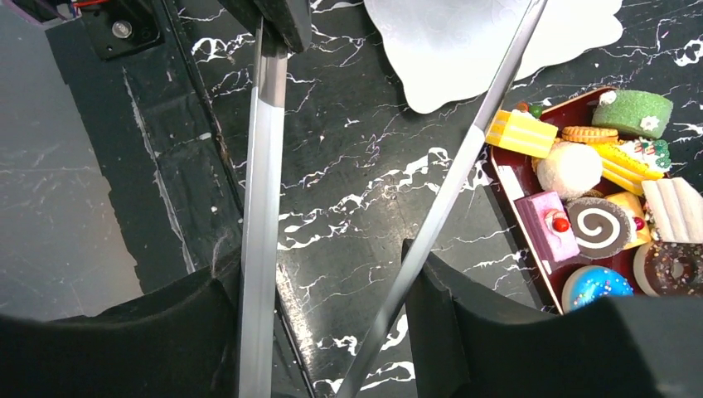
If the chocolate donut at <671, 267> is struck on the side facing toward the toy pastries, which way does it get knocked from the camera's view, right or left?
right
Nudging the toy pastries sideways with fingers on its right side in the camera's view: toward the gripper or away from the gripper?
toward the gripper
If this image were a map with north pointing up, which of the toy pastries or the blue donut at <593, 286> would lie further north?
the toy pastries
